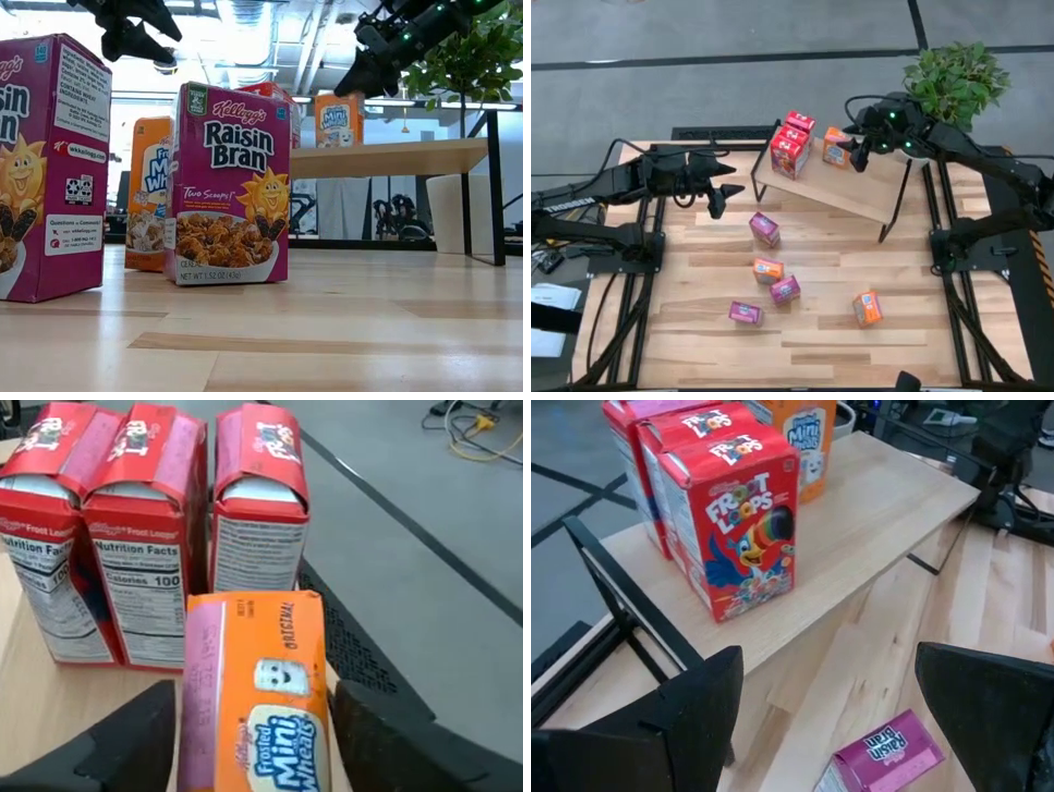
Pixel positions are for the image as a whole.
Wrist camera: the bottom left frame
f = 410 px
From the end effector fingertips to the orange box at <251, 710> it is 0.6 inches.
